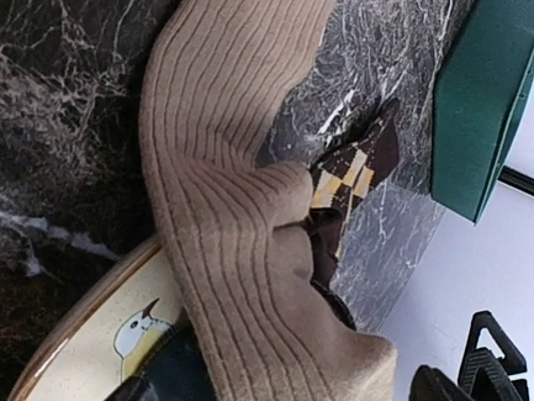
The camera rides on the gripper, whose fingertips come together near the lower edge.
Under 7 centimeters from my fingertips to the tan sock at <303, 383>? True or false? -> True
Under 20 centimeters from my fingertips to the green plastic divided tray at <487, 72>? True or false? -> False
